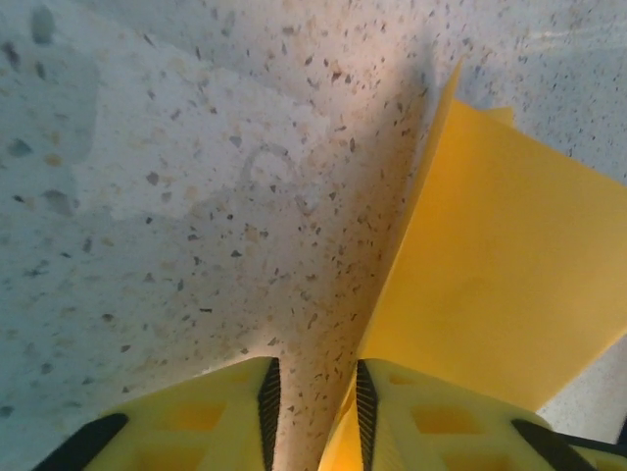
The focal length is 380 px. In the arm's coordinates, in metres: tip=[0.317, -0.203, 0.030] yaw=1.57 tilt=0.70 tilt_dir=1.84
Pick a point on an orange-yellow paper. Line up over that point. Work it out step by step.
Orange-yellow paper: pixel (504, 294)
Spot straight below the gripper: (276, 341)
Gap right in the picture ≈ 0.078 m
Gap up in the picture ≈ 0.001 m
Picture right, in the arm's axes = (cos(yaw), sin(yaw)) = (cos(1.57), sin(1.57)) = (0.001, 1.000)
Picture up, in the arm's axes = (-sin(yaw), cos(yaw)) = (-1.000, 0.001)
Move = gap right × picture right + gap up × picture up = 0.078 × (0.001, 1.000) + 0.001 × (-1.000, 0.001) = (-0.001, 0.078) m
Target = tip + move = (0.317, -0.203) + (-0.001, 0.078) = (0.316, -0.125) m
Length of the move = √((-0.001)² + 0.078²) = 0.078 m
Lined up already (within 0.02 m)? 0.078 ≥ 0.02, so no
